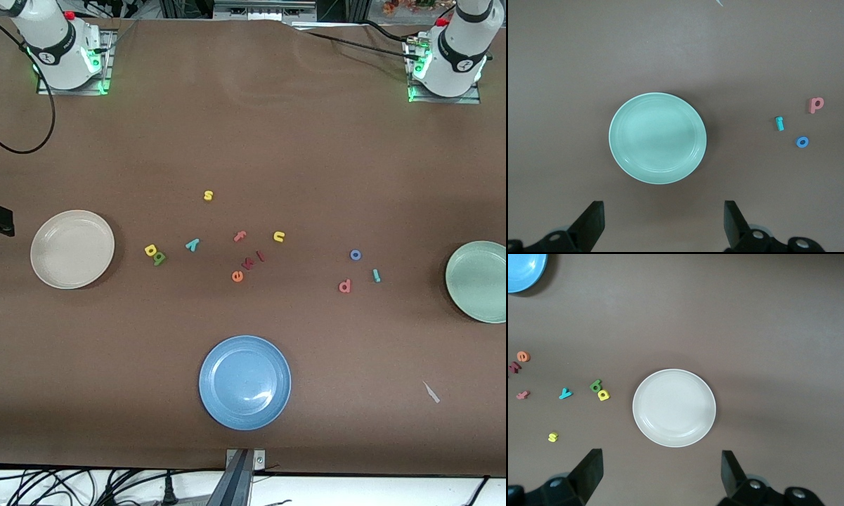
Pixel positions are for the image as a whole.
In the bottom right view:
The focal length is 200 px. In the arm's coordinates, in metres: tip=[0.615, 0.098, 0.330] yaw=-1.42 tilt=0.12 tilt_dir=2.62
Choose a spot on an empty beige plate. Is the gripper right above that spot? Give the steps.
Empty beige plate: pixel (674, 408)
Spot straight below the gripper: (681, 378)
Gap right in the image ~ -0.017 m
Gap up in the image ~ -0.078 m
Image right, in the arm's axes = (cos(yaw), sin(yaw)) = (cos(-1.42), sin(-1.42)) = (0.150, -0.989)
Image up, in the arm's axes = (-sin(yaw), cos(yaw)) = (0.989, 0.150)
Move = gap right * image right + gap up * image up = -0.017 * (0.150, -0.989) + (-0.078) * (0.989, 0.150) = (-0.080, 0.005) m
Goal = tip + move = (0.615, 0.098) + (-0.080, 0.005) = (0.535, 0.103) m
Length of the move = sqrt((-0.080)**2 + 0.005**2) = 0.080 m
Lined up (within 0.02 m)? 0.080 >= 0.02, so no
